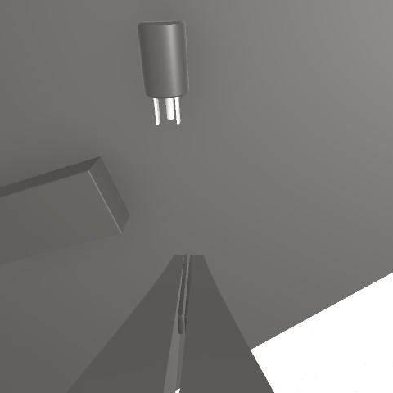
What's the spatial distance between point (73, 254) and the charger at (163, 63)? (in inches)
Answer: 7.1 inches.
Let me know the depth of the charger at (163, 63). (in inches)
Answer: 7.6 inches.
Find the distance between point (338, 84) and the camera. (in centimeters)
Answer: 21.8 centimeters.
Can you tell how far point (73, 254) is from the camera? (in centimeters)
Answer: 29.8 centimeters.
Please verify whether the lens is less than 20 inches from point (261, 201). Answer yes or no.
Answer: Yes.
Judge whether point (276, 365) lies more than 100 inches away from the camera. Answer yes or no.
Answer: No.
